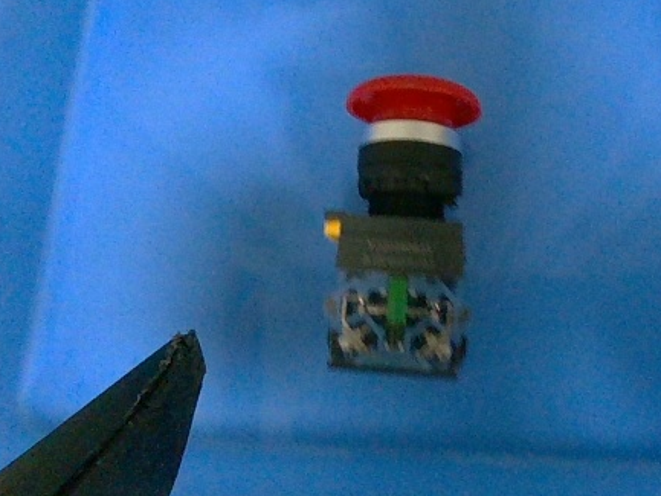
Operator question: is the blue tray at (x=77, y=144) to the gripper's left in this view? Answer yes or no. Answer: yes
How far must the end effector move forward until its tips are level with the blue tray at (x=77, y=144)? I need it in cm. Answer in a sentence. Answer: Depth-wise, along the approach, the blue tray at (x=77, y=144) lies in front of the fingers by 10.7 centimetres.
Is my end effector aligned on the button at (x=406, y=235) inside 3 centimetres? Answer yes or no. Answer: yes
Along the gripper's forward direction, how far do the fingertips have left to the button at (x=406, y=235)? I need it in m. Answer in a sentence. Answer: The approach depth from the fingertips to the button at (x=406, y=235) is about 0.051 metres.
